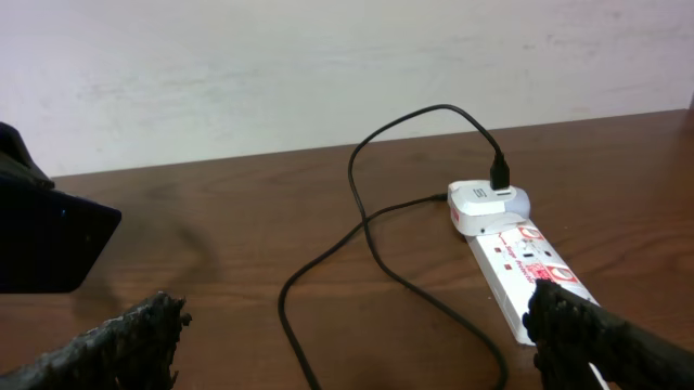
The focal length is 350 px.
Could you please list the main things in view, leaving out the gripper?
power strip, cables, table, wall, dark object
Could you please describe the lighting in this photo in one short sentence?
The lighting is fairly dim, with soft shadows on the table.
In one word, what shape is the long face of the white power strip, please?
rectangular
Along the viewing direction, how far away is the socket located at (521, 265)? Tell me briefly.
It's 11.6 in away.
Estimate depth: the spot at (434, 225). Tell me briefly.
I'd estimate 15.5 in.
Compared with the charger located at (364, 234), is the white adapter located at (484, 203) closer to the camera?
Yes.
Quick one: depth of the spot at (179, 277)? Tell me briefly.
Around 14.7 in.
